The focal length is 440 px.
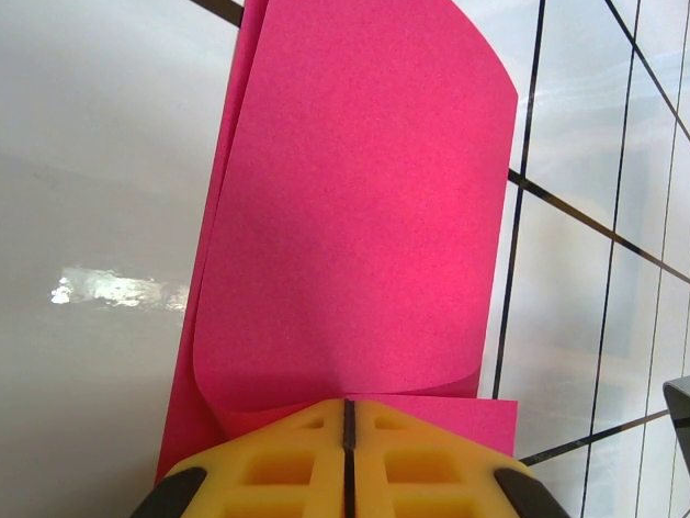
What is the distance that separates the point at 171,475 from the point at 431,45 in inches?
4.32

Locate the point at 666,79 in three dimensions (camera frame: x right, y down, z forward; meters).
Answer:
(0.198, -0.110, 0.266)

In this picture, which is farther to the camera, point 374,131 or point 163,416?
point 374,131

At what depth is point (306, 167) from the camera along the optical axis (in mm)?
86

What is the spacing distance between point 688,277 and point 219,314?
39.3 cm

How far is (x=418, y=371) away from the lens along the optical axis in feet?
0.366

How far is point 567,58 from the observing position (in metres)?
0.169

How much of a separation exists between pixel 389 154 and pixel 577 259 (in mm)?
125

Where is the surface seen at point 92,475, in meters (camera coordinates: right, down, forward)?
(-0.038, 0.033, 0.064)

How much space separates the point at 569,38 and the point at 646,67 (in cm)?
10.5

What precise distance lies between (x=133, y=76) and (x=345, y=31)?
47 mm

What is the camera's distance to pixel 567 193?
0.575ft

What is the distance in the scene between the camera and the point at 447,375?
0.396 feet

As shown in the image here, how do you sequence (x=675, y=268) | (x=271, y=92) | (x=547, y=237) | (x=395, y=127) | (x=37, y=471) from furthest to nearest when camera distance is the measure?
1. (x=675, y=268)
2. (x=547, y=237)
3. (x=395, y=127)
4. (x=271, y=92)
5. (x=37, y=471)

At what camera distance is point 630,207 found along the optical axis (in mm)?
231

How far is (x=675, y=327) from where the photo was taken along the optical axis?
12.51 inches

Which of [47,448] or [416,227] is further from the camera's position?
[416,227]

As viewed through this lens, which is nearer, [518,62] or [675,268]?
[518,62]

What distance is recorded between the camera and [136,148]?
6.7cm

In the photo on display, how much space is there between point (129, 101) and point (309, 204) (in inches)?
1.42

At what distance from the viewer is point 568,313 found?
0.182 meters

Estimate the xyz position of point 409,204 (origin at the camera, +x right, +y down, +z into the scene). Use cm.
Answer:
(1.6, -1.3, 10.7)

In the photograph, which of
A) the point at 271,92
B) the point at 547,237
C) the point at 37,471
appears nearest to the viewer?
the point at 37,471
